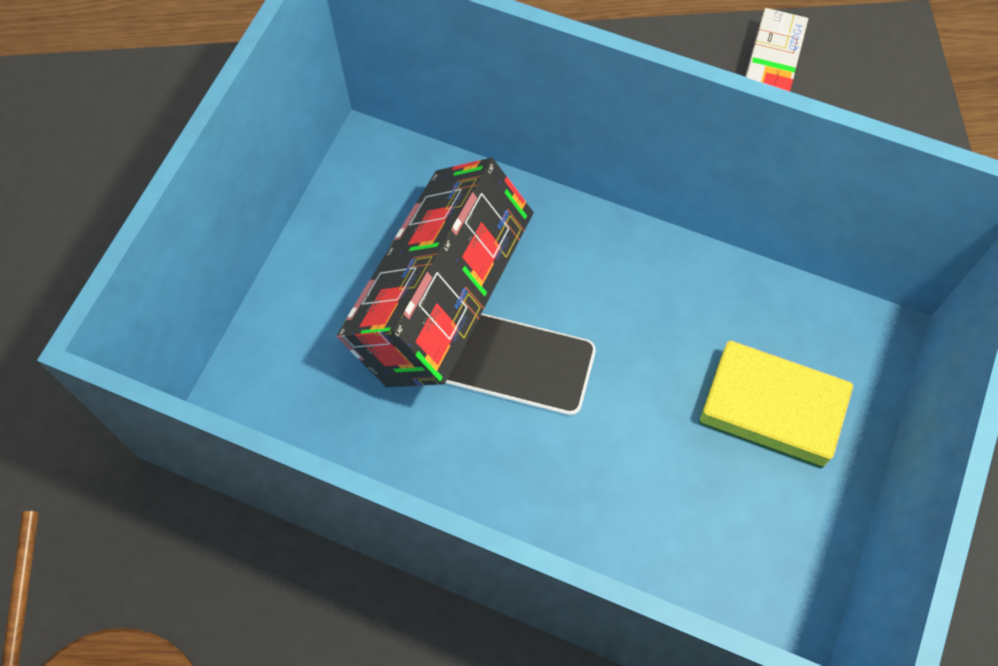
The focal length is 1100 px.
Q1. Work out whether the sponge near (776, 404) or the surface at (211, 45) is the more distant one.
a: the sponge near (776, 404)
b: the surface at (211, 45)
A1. b

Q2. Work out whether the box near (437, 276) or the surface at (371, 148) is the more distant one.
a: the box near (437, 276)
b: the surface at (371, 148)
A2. b

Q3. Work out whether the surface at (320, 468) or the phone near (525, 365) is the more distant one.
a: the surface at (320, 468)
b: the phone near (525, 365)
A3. b

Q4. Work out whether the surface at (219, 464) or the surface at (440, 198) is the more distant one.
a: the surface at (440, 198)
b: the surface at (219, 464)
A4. a

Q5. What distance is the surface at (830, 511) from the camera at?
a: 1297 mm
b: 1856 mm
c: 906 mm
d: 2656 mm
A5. c

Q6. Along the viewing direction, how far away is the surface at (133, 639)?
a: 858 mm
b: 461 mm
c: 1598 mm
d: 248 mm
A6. a

